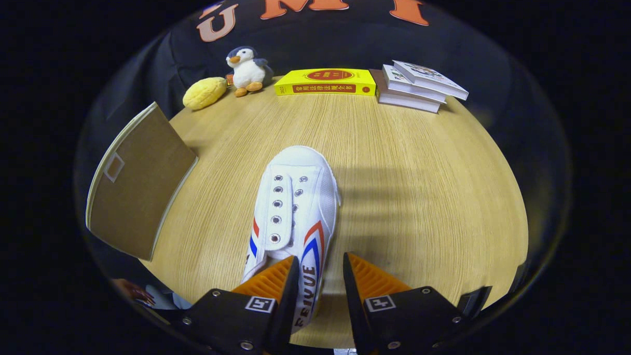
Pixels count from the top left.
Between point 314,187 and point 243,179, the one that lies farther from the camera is point 243,179.
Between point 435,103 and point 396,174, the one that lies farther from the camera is point 435,103.
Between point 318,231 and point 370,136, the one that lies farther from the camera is point 370,136.
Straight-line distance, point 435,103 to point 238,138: 0.466 m.
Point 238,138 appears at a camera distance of 0.311 m.
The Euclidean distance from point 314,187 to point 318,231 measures 0.052 m.
